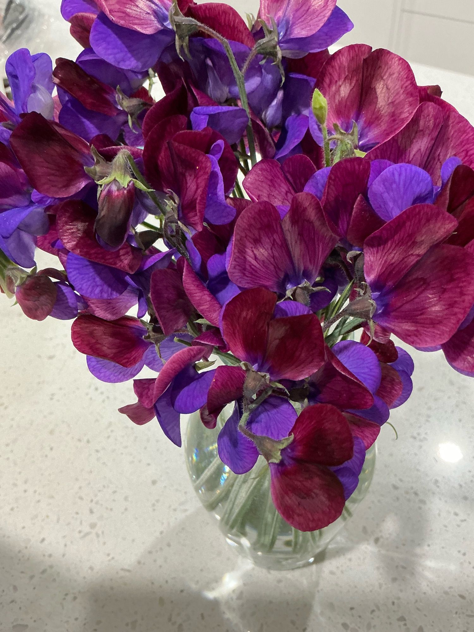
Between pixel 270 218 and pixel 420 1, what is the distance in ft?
5.89

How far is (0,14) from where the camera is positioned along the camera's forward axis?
1107 mm

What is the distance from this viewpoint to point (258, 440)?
281 millimetres

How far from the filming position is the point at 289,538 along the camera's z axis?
500mm

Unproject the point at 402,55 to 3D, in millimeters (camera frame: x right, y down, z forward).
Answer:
(536, -841, 1795)

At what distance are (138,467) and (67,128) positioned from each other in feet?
1.39

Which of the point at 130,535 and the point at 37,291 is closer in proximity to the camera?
the point at 37,291

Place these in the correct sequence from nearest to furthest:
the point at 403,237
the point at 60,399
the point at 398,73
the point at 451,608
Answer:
the point at 403,237
the point at 398,73
the point at 451,608
the point at 60,399

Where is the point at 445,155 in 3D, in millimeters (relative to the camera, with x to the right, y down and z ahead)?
(106, -82, 282)

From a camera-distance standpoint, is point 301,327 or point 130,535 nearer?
point 301,327

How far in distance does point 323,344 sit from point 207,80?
165 millimetres

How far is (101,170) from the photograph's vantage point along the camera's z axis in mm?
264

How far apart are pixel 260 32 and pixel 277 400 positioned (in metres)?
0.22

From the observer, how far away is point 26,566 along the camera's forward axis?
1.88 feet

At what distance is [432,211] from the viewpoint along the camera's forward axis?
24cm

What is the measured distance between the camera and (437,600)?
1.77 feet

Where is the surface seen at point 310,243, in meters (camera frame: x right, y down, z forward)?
(0.04, -0.04, 0.27)

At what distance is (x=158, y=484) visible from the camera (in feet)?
2.06

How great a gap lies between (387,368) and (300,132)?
151 mm

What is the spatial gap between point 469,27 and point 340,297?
1.79 meters

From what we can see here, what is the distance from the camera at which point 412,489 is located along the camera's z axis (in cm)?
61

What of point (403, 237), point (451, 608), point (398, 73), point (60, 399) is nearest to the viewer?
point (403, 237)

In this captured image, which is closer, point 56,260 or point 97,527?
point 97,527
